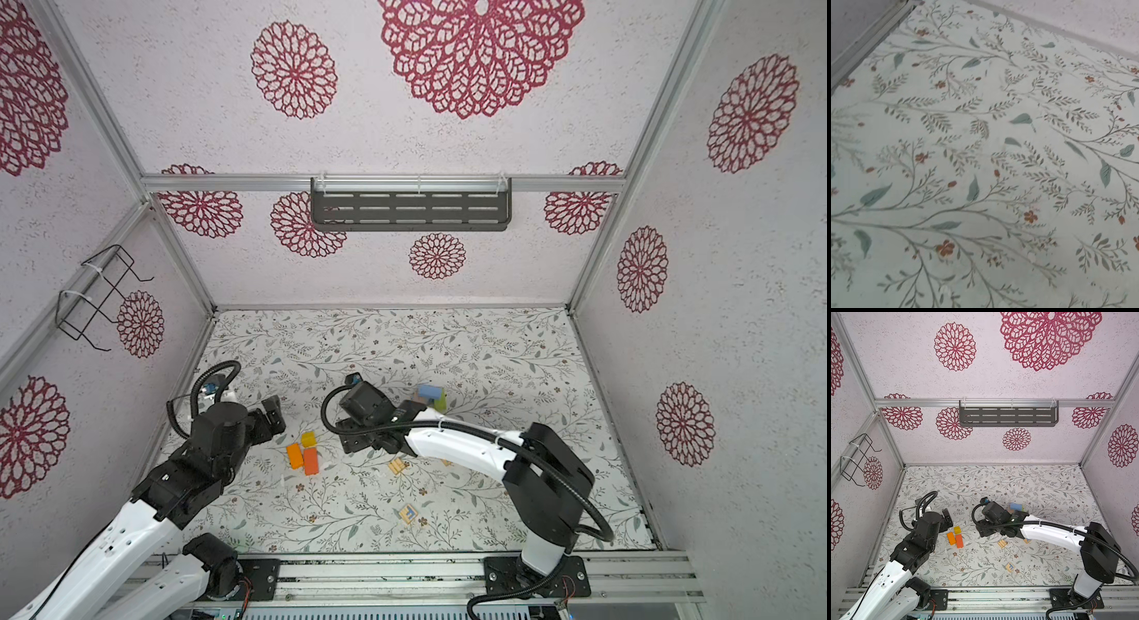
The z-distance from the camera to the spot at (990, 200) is 35 centimetres.
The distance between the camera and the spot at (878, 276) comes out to 31 centimetres.
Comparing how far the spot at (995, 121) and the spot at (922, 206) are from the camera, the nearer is the spot at (922, 206).
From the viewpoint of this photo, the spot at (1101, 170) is 37 centimetres away.
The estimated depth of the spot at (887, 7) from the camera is 60 centimetres.
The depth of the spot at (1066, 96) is 45 centimetres.
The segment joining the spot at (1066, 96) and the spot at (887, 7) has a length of 34 centimetres.
